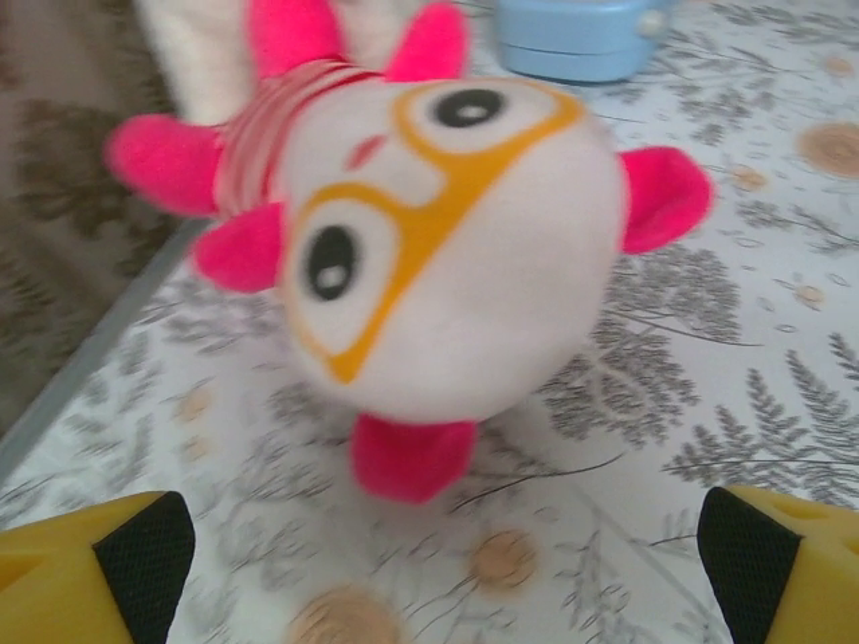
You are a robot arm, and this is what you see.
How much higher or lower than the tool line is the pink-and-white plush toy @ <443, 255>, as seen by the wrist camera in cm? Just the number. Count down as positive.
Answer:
-3.0
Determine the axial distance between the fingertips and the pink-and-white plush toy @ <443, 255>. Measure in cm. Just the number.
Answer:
5.5
